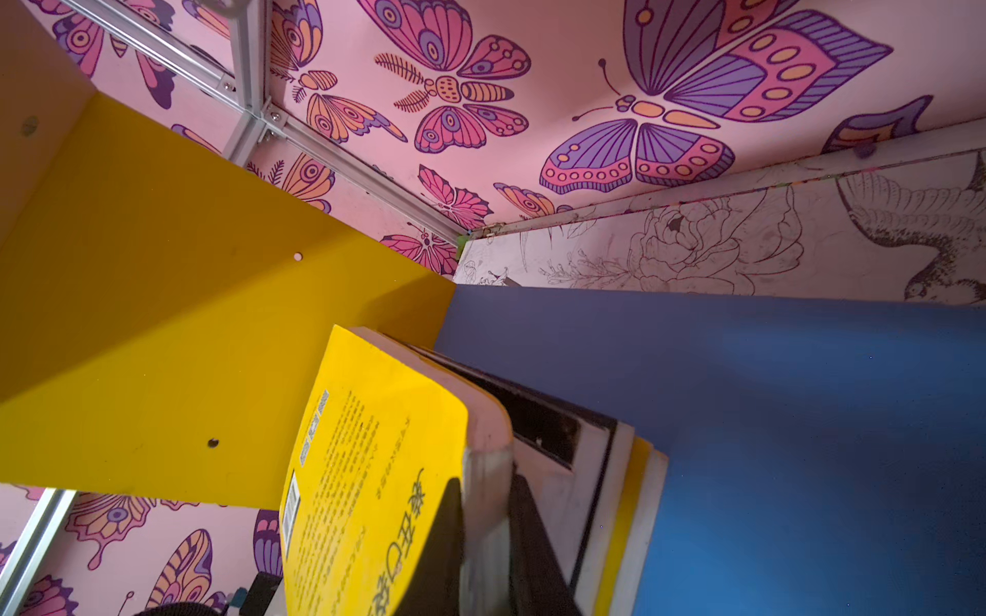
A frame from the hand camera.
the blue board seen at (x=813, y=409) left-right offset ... right by 9.8 centimetres
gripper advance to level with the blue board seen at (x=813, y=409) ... 1.8 centimetres
